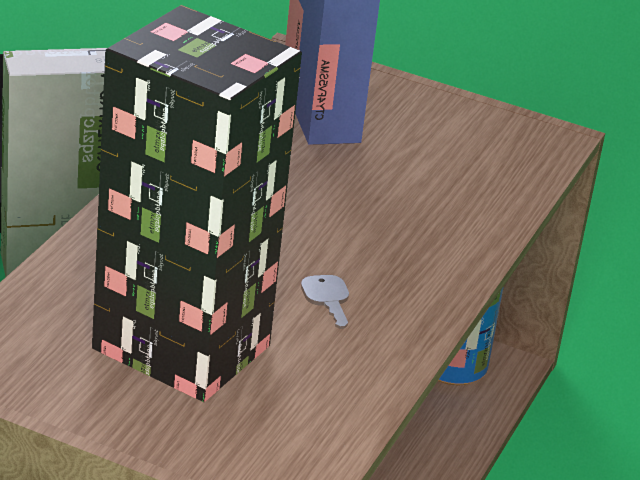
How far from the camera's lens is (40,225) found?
148.5cm

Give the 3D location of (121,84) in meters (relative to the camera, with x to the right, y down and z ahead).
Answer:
(-0.103, -0.080, 1.005)

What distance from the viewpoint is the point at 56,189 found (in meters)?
1.47

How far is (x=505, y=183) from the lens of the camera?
1305mm

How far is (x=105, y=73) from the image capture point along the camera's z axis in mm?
1008

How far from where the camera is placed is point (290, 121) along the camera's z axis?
1039 mm

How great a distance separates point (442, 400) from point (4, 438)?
45.0cm

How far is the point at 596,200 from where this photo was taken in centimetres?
169.4

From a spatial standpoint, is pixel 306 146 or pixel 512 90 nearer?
pixel 306 146

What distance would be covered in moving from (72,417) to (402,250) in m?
0.27

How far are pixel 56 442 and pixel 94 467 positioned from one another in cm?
2.5

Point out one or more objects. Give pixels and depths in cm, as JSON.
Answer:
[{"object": "box", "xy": [192, 198], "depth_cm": 101.4}]

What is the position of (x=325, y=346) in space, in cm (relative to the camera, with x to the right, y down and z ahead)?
(0.3, 6.2, 113.3)

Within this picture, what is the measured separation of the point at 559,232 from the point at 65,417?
1.607ft

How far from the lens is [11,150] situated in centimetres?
144.1

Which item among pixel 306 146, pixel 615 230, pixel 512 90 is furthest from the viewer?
pixel 512 90

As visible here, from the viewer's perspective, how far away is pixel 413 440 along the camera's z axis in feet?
4.53

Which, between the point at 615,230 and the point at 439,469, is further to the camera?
the point at 615,230
